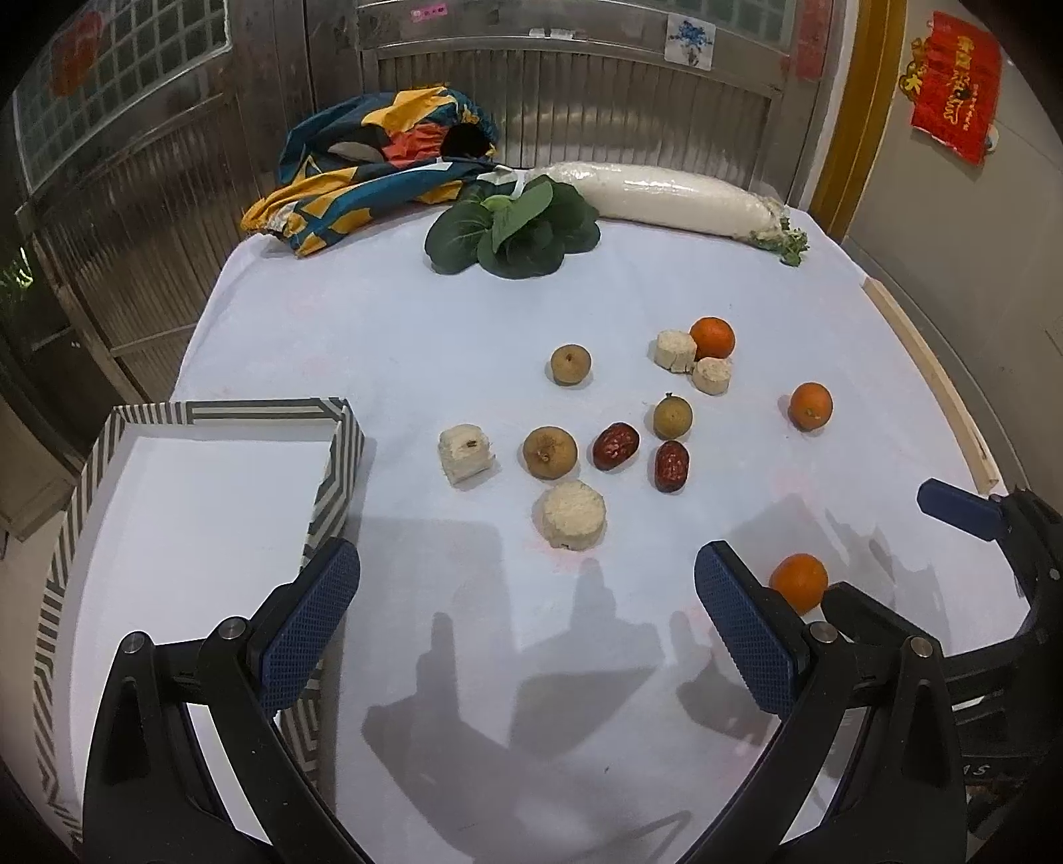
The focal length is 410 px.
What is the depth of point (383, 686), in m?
0.150
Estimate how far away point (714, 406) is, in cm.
25.2
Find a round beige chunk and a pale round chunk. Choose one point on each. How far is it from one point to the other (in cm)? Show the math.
Round beige chunk: pixel (710, 376), depth ≈ 24.7 cm
Pale round chunk: pixel (573, 511), depth ≈ 18.6 cm
Offset across the image ≈ 12.3 cm
Depth offset = 24.7 - 18.6 = 6.1 cm
Total distance = √(offset across the image² + depth offset²) = √(12.3² + 6.1²) = 13.7 cm
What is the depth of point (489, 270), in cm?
32.9
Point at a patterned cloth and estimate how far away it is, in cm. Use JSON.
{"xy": [363, 157], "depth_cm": 41.1}
